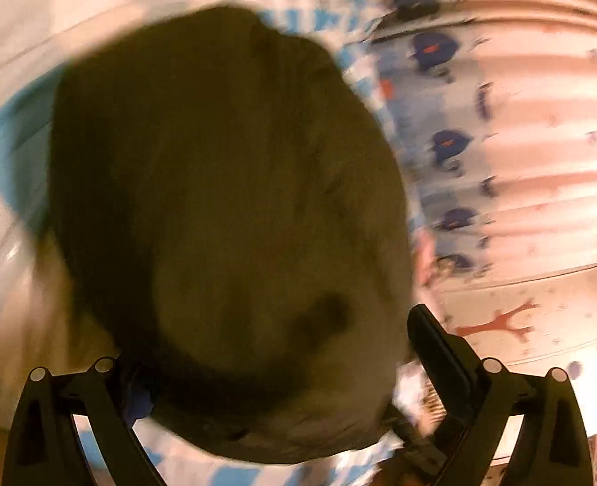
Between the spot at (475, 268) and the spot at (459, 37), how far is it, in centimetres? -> 139.5
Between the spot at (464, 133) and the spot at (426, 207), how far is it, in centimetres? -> 42.3
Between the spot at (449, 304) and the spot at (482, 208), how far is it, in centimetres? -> 92.3
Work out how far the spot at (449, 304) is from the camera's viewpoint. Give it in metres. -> 1.786
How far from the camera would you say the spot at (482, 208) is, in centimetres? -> 113.4
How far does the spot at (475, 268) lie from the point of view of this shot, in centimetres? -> 154.7
